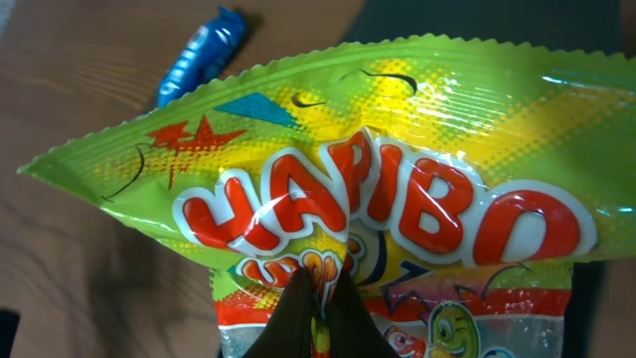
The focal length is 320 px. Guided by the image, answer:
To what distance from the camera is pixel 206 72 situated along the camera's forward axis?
13.90 inches

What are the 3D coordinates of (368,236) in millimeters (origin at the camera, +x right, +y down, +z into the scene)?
(15, 16, 89)

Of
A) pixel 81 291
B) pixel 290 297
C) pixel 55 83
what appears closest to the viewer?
pixel 290 297

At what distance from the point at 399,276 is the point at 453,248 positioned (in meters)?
0.016

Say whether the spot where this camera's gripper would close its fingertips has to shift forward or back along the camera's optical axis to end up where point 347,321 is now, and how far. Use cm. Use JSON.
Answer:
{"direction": "back", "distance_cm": 2.8}

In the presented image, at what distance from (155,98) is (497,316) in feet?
1.399

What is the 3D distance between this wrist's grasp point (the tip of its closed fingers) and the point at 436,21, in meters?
0.263

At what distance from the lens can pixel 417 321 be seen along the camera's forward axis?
91 mm

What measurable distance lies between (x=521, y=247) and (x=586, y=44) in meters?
0.231

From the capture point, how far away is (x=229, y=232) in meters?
0.088

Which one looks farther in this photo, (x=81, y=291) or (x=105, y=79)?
(x=105, y=79)

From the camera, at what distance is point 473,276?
0.089 meters

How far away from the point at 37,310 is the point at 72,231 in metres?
0.112

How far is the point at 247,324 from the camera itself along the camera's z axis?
0.094m

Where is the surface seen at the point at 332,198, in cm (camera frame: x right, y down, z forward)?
(0.4, 0.5, 8.2)

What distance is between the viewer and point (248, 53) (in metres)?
0.362

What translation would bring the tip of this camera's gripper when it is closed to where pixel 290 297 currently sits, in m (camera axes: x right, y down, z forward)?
(-0.006, -0.006, -0.017)

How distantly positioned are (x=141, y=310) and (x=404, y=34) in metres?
0.388

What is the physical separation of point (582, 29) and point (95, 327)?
0.550 meters

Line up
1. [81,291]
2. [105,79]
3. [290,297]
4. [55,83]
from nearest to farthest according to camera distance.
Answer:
[290,297] → [81,291] → [105,79] → [55,83]

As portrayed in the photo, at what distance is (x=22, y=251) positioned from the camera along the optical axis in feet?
1.483

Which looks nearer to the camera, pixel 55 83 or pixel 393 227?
pixel 393 227

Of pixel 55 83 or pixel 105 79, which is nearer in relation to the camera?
pixel 105 79

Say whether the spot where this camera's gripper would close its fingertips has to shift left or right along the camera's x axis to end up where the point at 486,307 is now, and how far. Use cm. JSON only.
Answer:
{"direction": "right", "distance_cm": 4.9}

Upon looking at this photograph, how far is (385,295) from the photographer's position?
0.091 metres

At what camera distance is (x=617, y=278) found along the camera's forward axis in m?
0.209

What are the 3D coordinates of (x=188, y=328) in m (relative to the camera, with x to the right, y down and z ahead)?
(-0.128, 0.154, 0.325)
